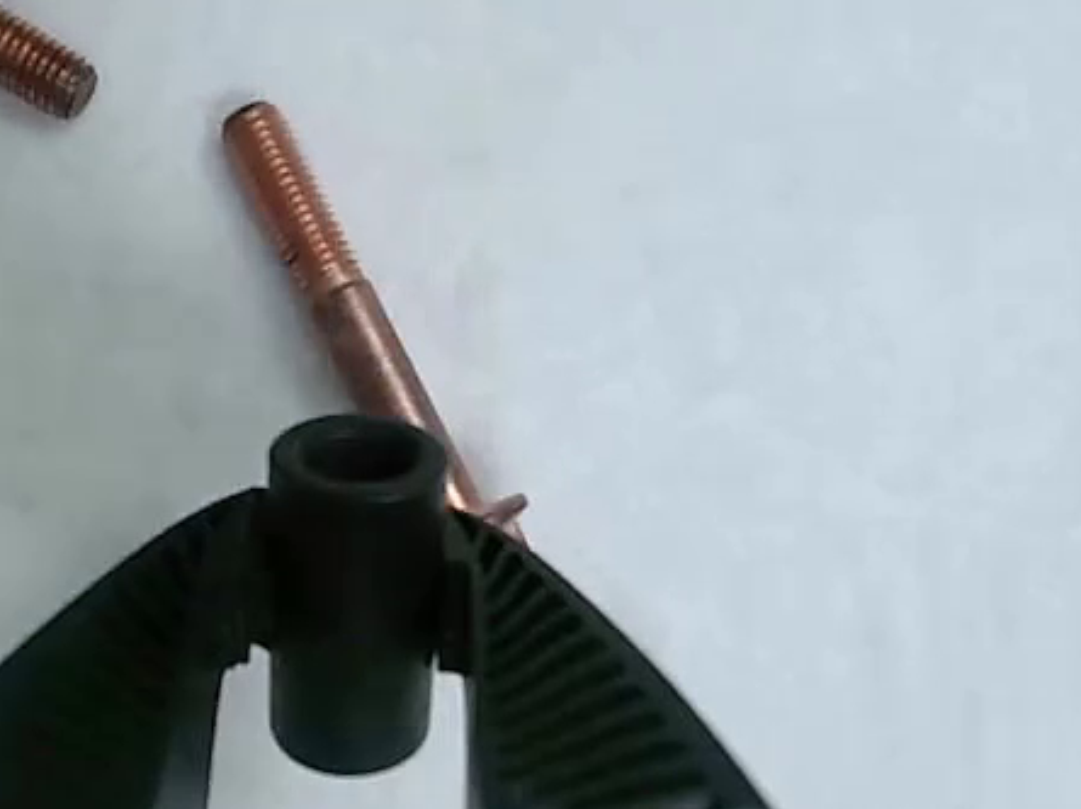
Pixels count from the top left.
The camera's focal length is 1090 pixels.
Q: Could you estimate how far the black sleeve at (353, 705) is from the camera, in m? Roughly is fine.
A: approx. 0.12m
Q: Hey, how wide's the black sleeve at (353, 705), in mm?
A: approx. 19mm
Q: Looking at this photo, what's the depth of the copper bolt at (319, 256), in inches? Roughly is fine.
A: approx. 6in
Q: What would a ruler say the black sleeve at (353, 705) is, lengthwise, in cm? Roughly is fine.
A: approx. 4cm
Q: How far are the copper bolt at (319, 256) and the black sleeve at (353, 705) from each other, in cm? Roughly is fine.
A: approx. 6cm
